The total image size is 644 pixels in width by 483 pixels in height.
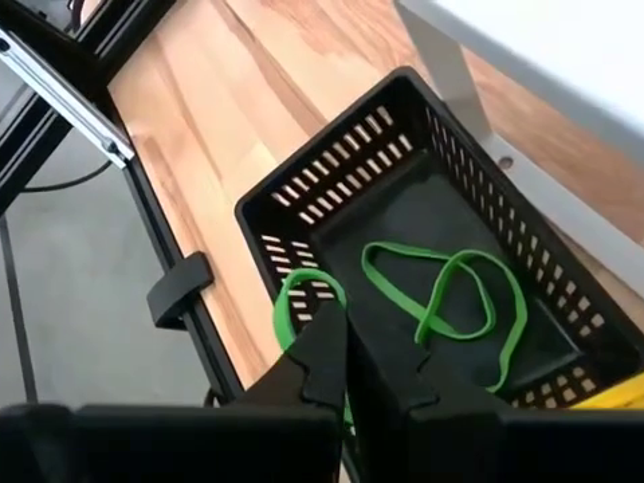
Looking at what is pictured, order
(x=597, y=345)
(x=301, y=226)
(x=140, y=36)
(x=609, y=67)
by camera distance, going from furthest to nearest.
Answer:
(x=140, y=36), (x=301, y=226), (x=597, y=345), (x=609, y=67)

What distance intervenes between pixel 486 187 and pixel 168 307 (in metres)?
0.223

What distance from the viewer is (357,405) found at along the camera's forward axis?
3.45 inches

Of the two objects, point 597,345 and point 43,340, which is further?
point 43,340

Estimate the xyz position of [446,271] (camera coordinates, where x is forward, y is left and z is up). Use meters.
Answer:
(0.220, -0.061, -0.015)

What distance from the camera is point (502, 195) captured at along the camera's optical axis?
174 mm

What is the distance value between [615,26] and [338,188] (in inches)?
6.67

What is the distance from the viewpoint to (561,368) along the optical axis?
18.9cm

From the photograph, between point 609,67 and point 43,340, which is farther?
point 43,340

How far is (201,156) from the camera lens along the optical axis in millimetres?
338

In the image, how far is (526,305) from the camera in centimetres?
20.3

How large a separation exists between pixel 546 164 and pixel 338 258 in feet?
0.384

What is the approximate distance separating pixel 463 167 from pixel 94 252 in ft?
6.194

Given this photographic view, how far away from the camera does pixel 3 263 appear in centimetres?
213.1

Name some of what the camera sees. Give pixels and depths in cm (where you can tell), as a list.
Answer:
- green rubber band (301, 302)
- black slotted basket (564, 345): 19.2 cm

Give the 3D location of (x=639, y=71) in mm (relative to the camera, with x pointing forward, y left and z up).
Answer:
(81, -57, 31)

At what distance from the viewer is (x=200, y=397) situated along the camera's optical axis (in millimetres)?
1346

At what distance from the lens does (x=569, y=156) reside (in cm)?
21.3
